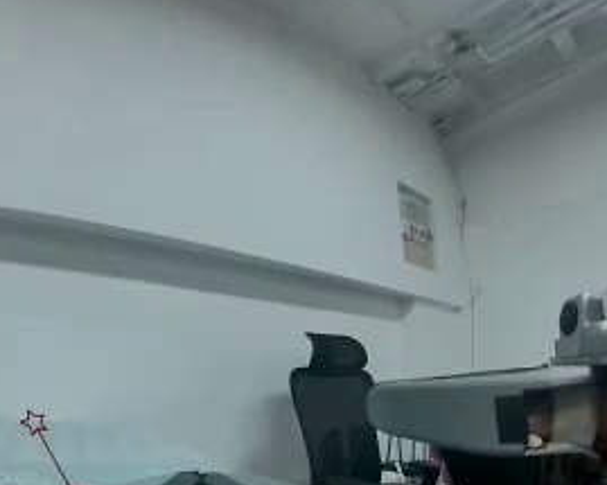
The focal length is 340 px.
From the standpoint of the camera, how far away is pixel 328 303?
74.31 inches

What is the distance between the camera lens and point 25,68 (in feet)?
3.279

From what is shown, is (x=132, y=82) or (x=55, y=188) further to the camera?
(x=132, y=82)

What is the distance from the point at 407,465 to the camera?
1.632m

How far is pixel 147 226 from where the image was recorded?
3.834 ft

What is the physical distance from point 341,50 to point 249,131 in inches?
51.58

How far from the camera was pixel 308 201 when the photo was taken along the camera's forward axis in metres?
1.767

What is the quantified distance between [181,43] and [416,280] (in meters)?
1.903

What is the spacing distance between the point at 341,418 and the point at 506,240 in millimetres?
2043

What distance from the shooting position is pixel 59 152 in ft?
3.339

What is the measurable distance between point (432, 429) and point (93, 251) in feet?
4.316

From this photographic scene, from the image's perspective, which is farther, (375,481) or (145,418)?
(375,481)

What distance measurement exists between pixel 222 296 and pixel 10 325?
0.882m

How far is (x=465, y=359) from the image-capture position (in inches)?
99.97

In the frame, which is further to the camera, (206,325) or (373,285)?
(373,285)

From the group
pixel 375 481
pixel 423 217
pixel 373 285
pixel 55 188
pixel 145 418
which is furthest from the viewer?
pixel 423 217

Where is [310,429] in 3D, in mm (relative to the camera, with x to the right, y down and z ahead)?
(54, 673, 1142)

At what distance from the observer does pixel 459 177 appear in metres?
3.050

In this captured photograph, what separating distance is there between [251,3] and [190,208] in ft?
5.106

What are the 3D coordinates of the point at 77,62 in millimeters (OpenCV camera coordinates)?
(-860, -797, 1155)

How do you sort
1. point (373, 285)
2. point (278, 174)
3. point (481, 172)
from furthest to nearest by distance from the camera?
point (481, 172)
point (373, 285)
point (278, 174)

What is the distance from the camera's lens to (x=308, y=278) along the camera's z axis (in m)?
1.833

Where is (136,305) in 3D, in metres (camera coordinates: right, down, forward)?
(-0.642, 0.236, 1.195)
